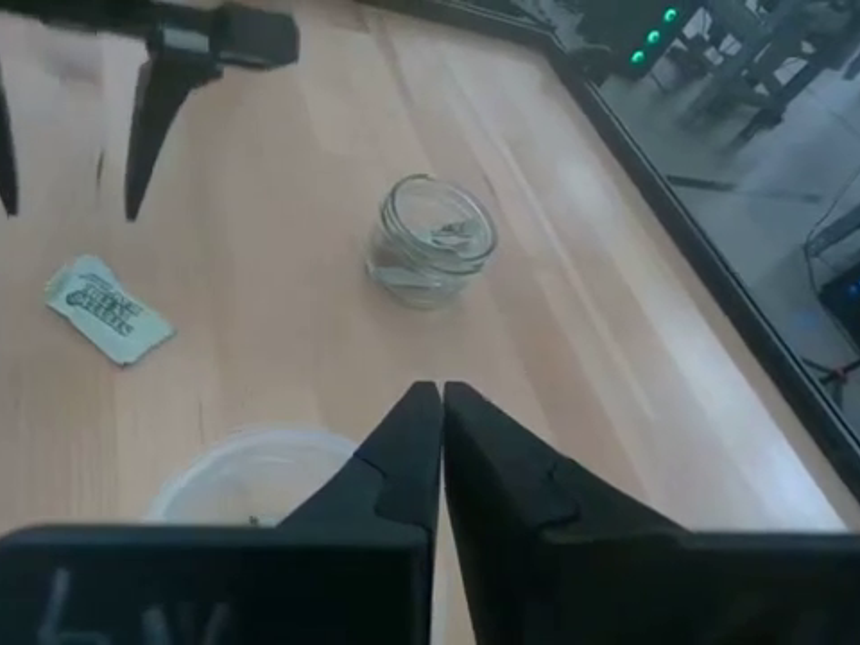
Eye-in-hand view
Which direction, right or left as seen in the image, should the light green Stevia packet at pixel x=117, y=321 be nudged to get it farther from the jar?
Left
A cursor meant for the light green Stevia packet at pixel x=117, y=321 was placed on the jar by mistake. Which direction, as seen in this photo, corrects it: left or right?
Left
